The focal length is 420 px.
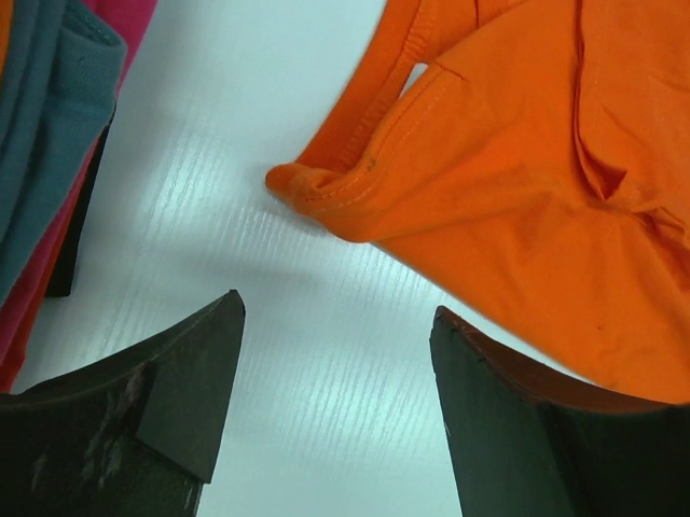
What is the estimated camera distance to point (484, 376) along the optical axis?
0.303 ft

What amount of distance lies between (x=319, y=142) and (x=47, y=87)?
115mm

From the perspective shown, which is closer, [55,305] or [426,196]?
[55,305]

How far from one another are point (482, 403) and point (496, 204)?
0.530 ft

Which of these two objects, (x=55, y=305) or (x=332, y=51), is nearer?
(x=55, y=305)

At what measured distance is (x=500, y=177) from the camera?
23.2 cm

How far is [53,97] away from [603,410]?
146 millimetres

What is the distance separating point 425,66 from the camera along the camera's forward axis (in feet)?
0.702

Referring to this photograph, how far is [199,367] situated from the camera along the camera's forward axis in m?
0.121

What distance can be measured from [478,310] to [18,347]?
21.5 cm

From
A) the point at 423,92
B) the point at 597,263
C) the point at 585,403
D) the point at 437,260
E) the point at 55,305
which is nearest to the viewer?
the point at 585,403

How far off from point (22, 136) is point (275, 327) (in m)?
0.130

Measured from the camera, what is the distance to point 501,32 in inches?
8.84

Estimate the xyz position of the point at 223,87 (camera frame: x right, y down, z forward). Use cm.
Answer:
(-5.7, -8.1, 19.2)

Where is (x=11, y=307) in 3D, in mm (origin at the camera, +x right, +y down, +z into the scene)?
(-110, 14, 136)

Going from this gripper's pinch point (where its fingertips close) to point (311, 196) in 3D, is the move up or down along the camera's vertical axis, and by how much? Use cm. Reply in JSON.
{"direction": "up", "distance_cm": 4.7}

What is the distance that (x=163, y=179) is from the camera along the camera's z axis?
7.41 inches

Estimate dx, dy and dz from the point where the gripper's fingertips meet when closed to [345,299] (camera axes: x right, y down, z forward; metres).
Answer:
(0.005, 0.000, 0.069)

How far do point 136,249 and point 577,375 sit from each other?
0.871 feet

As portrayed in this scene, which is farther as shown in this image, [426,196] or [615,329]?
[615,329]

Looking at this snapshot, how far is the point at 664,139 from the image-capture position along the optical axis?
0.887 ft

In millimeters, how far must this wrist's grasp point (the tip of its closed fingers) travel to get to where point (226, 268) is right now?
74

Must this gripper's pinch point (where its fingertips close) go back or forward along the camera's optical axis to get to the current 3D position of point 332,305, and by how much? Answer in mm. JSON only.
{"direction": "forward", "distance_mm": 67}

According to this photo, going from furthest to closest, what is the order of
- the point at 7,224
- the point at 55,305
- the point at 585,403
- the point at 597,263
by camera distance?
the point at 597,263 → the point at 55,305 → the point at 7,224 → the point at 585,403

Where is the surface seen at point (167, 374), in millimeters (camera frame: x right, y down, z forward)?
(-43, 26, 100)

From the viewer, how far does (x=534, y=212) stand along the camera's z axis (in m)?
0.244

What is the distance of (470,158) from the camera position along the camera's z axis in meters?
0.224
